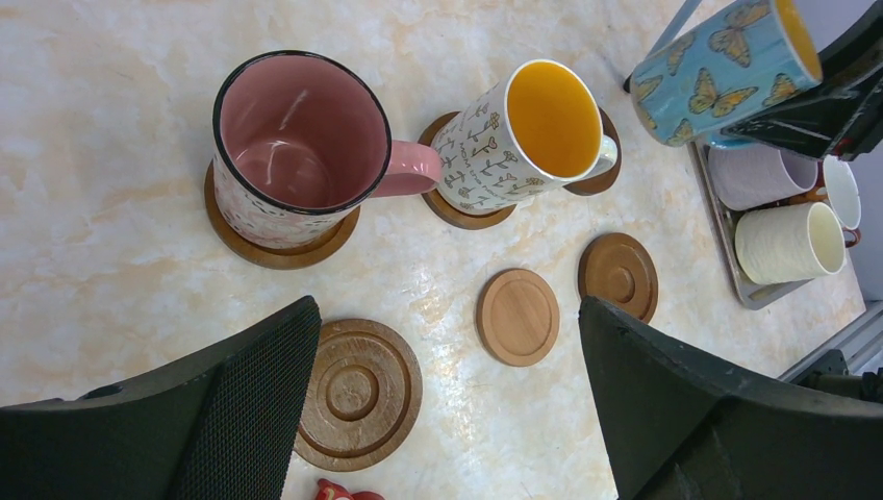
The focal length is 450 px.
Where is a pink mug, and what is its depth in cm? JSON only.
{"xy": [310, 156], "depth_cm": 33.4}
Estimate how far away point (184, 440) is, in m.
0.073
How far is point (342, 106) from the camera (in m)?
0.265
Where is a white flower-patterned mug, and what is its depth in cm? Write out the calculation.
Location: (513, 145)
Edges: (497, 83), (536, 194)
Apparent span = sqrt((536 - 497)^2 + (194 - 83)^2) = 118 px
Real span ≈ 8.0 cm
Distance = focal length * real span / apparent span = 450 * 8.0 / 118 = 30.5 cm
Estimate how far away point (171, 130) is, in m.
0.309
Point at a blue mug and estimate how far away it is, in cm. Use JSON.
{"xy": [740, 63], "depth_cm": 32.2}
